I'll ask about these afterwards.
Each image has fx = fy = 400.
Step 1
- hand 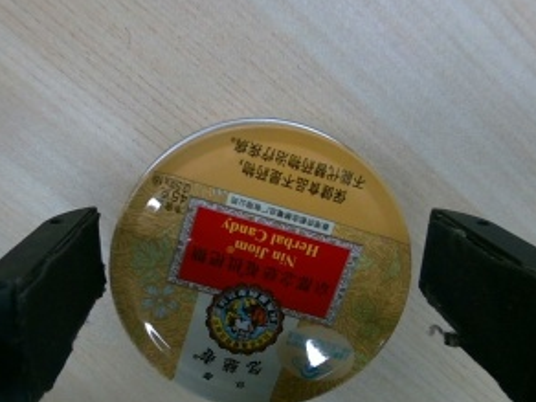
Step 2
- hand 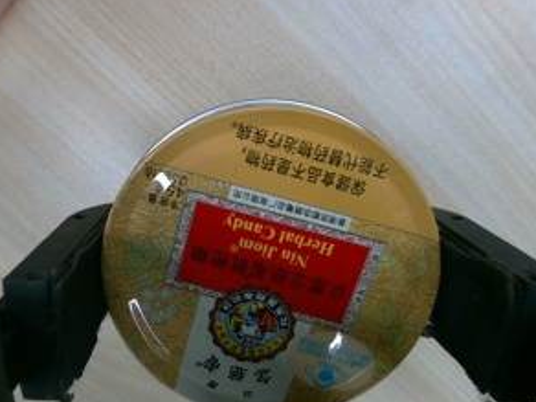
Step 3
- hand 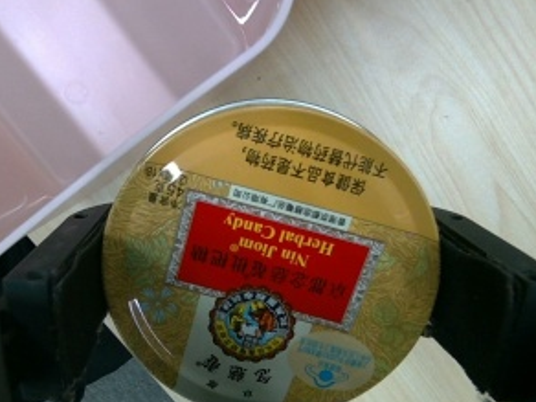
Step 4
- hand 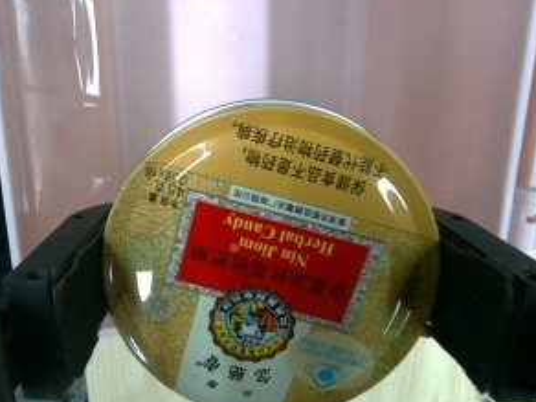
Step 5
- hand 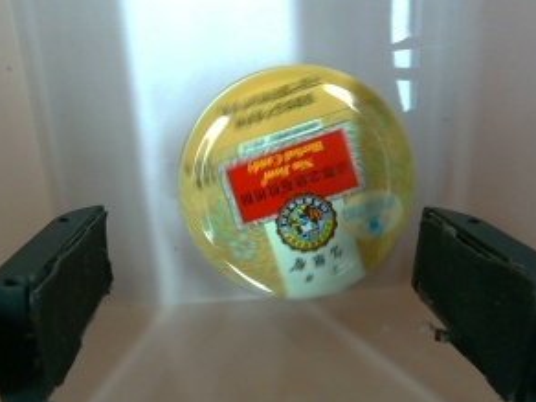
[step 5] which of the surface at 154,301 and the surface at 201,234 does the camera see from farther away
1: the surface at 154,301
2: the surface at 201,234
1

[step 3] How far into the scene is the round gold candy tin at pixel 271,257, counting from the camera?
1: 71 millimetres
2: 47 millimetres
1

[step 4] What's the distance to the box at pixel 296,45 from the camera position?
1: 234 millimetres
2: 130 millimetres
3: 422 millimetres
1

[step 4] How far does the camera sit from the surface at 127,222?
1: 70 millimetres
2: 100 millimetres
1

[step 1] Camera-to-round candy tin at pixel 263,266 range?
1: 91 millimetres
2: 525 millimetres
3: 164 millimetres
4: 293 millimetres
1

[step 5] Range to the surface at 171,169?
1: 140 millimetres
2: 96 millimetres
1

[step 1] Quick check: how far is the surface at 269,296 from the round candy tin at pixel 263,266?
7 millimetres

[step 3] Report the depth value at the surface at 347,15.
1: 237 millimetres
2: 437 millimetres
1

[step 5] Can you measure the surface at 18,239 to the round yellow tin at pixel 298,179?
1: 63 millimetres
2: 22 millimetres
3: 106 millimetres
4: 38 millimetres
3

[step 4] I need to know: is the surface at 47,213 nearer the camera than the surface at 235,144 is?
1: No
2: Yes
1

